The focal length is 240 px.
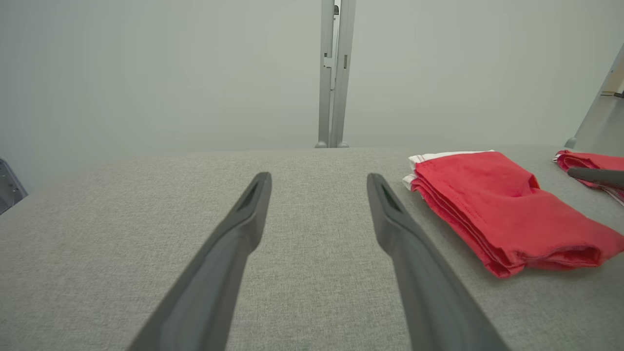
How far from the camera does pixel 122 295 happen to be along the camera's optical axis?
0.631ft

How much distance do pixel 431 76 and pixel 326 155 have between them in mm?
500

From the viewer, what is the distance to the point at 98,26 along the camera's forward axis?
0.554 metres

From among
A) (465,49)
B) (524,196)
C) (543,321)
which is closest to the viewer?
(543,321)

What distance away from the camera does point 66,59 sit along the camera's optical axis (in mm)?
579

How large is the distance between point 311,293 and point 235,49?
624 mm

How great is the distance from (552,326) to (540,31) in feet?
2.823

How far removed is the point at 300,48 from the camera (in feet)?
2.085

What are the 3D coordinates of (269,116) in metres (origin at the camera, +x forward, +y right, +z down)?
(0.720, -0.126, -0.152)

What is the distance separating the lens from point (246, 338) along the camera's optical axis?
0.555 feet

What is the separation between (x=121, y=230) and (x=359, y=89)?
0.636 m

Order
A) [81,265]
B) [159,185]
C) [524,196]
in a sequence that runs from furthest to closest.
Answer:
[159,185] → [524,196] → [81,265]

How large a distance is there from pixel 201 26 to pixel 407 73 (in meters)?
0.568

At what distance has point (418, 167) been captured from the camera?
0.291m

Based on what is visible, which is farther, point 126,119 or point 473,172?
point 126,119

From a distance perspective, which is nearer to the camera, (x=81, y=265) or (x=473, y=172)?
(x=81, y=265)

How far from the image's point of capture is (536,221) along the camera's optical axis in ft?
0.722

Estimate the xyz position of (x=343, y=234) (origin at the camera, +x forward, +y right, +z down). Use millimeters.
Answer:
(250, 34, 71)

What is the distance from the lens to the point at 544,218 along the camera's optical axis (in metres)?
0.223

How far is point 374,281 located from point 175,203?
0.245m

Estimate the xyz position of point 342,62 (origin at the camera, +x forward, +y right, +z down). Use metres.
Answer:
(0.655, 0.086, -0.288)

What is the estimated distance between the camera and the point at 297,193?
30.9cm

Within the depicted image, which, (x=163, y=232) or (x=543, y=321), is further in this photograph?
(x=163, y=232)
